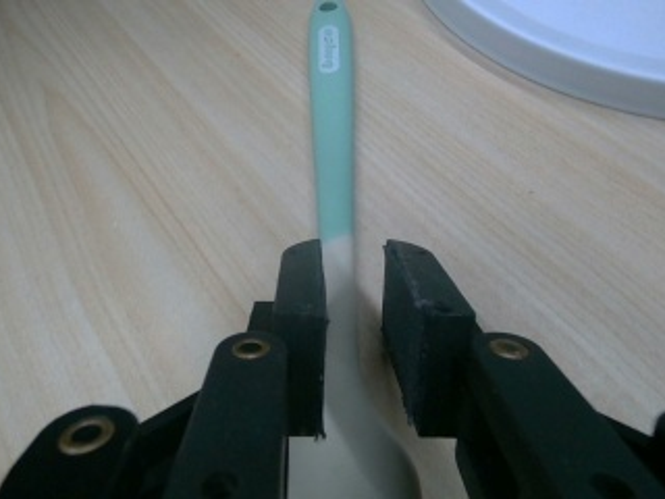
What distance separates the handle at (333,134) from the camera?
(a) 0.242 m (b) 0.142 m
=> b
Could you estimate how far the spot at pixel (198,235) is from the camera?
(a) 0.081 m (b) 0.219 m (c) 0.133 m
=> c
What depth does the camera see the spot at pixel (61,196) at?
(a) 0.144 m (b) 0.317 m
=> a
